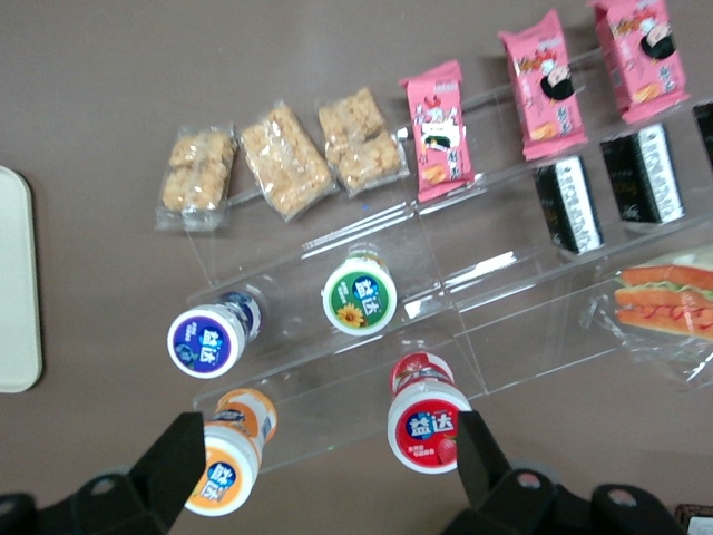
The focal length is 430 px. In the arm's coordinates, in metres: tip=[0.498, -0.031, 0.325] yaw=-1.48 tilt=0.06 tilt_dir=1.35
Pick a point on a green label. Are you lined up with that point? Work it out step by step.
Green label: at (360, 298)
Spot straight below the gripper: (362, 315)
Offset right in the picture ≈ -0.002 m
Offset up in the picture ≈ 0.013 m
Picture right, in the arm's axes = (cos(yaw), sin(yaw)) = (cos(-1.48), sin(-1.48)) = (0.091, -0.996)
Picture up, in the arm's axes = (-sin(yaw), cos(yaw)) = (0.996, 0.091)
Move = offset right × picture right + offset up × picture up = -0.002 × (0.091, -0.996) + 0.013 × (0.996, 0.091) = (0.013, 0.003) m
Goal = tip + move = (0.498, -0.031) + (0.013, 0.003) = (0.511, -0.028) m
Distance to move = √(0.013² + 0.003²) = 0.013 m
Lined up (within 0.02 m)? 0.013 < 0.02, so yes
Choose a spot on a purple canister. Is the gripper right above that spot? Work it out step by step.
Purple canister: at (208, 337)
Spot straight below the gripper: (362, 315)
Offset right in the picture ≈ -0.117 m
Offset up in the picture ≈ -0.015 m
Picture right, in the arm's axes = (cos(yaw), sin(yaw)) = (cos(-1.48), sin(-1.48)) = (0.091, -0.996)
Picture up, in the arm's axes = (-sin(yaw), cos(yaw)) = (0.996, 0.091)
Move = offset right × picture right + offset up × picture up = -0.117 × (0.091, -0.996) + (-0.015) × (0.996, 0.091) = (-0.026, 0.115) m
Goal = tip + move = (0.498, -0.031) + (-0.026, 0.115) = (0.472, 0.084) m
Distance to move = √((-0.026)² + 0.115²) = 0.118 m
Lined up (within 0.02 m)? 0.118 ≥ 0.02, so no
